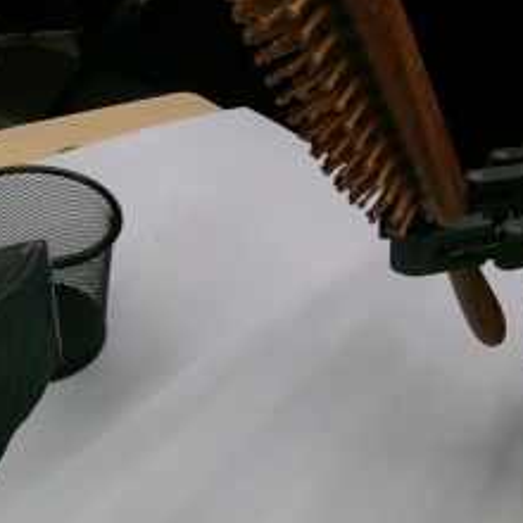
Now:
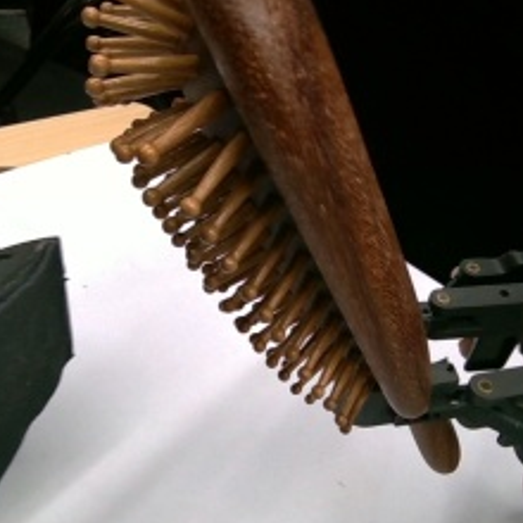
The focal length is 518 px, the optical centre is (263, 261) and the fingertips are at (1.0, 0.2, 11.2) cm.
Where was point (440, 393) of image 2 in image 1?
[479, 237]
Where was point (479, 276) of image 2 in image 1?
[506, 160]
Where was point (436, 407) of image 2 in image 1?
[475, 247]
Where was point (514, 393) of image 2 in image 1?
out of view
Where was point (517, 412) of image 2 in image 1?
out of view
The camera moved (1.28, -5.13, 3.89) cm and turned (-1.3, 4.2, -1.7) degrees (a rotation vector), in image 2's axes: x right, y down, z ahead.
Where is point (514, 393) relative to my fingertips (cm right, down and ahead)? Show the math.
In image 1: out of view, so can't triangulate
Depth ≈ 16.4 cm
Right of the camera = (x − centre x) × depth / focal length = (514 − 263) × 16.4 / 518 = 7.9 cm
Down from the camera = (y − centre y) × depth / focal length = (393 − 261) × 16.4 / 518 = 4.2 cm
Offset = (right, down, depth) − fingertips = (7.9, 4.2, 16.4) − (1.0, 0.2, 11.2) = (6.9, 4.0, 5.2) cm
Between the fingers? no
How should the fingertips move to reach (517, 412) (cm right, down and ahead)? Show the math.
In image 1: out of view, so can't triangulate
Depth ≈ 16.6 cm
Right of the camera = (x − centre x) × depth / focal length = (517 − 263) × 16.6 / 518 = 8.1 cm
Down from the camera = (y − centre y) × depth / focal length = (412 − 261) × 16.6 / 518 = 4.8 cm
Offset = (right, down, depth) − fingertips = (8.1, 4.8, 16.6) − (1.0, 0.2, 11.2) = (7.1, 4.6, 5.4) cm
Between the fingers? no
